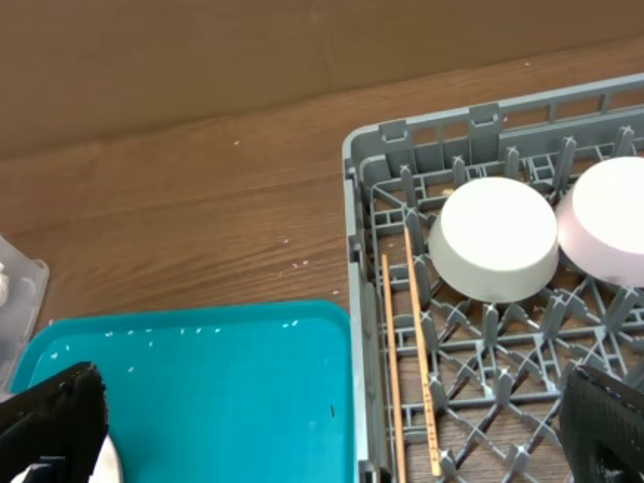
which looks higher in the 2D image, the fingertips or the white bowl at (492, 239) The white bowl at (492, 239)
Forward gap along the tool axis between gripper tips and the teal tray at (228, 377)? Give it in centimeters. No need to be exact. 32
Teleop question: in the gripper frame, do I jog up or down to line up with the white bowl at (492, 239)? down
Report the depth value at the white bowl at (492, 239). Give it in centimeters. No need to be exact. 41
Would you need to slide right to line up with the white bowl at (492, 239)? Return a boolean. True
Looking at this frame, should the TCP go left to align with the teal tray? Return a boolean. True
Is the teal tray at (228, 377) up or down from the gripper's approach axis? down
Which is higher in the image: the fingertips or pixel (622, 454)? The fingertips
